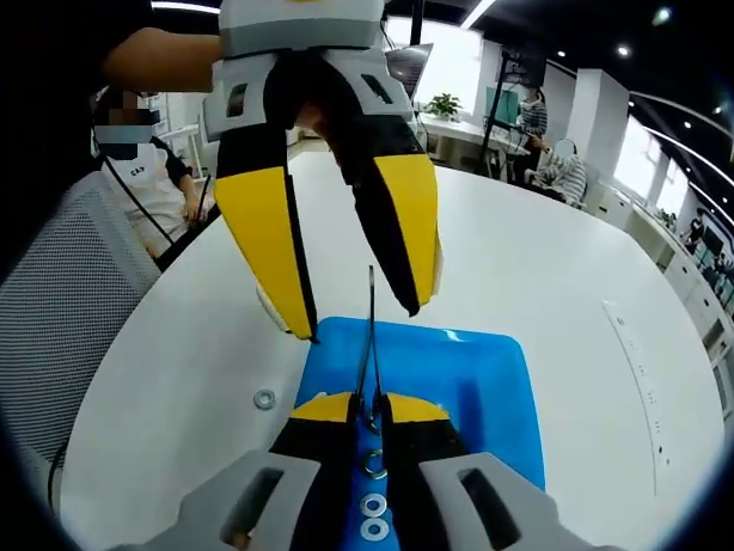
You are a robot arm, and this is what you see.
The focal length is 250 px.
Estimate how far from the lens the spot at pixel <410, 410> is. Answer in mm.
89
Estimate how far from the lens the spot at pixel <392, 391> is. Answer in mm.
155
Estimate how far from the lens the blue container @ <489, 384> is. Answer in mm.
141
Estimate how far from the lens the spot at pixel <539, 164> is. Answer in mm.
1694
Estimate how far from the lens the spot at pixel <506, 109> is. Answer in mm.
1261
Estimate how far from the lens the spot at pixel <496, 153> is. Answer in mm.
1825
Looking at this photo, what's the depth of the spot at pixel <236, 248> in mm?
267
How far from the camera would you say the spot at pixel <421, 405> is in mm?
92
